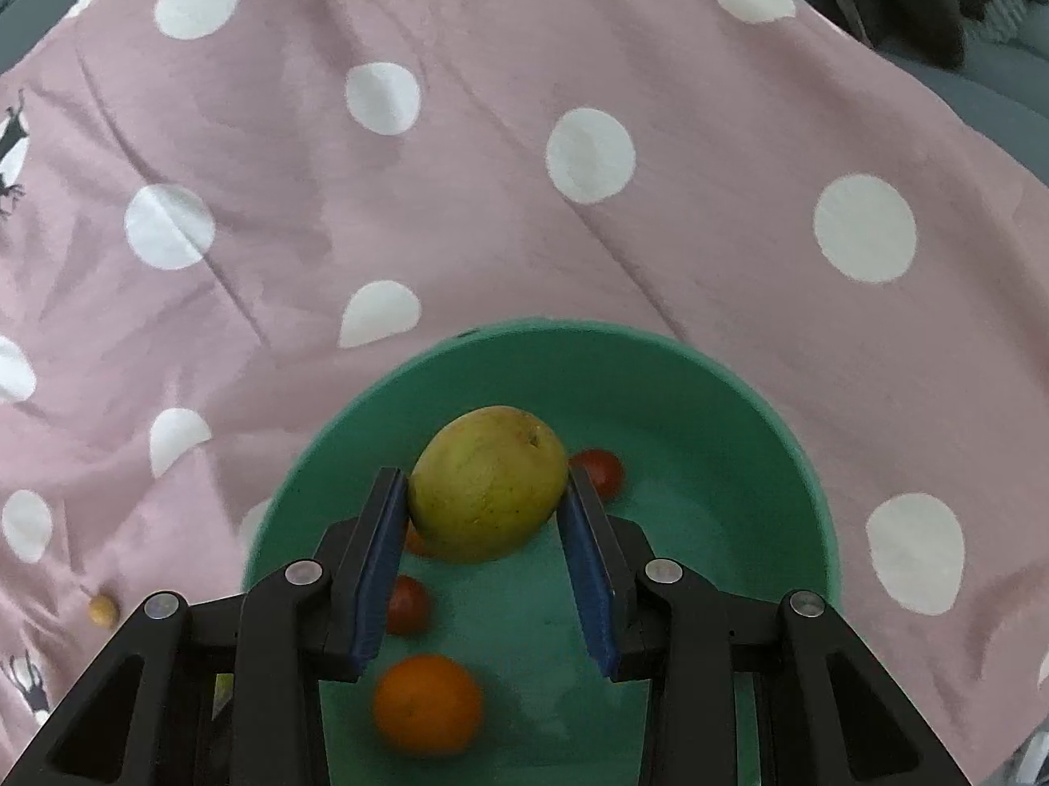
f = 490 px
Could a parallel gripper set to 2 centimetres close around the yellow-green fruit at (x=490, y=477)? no
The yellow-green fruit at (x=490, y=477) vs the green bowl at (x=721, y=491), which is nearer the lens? the yellow-green fruit
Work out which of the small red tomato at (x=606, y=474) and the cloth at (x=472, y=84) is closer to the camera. the small red tomato
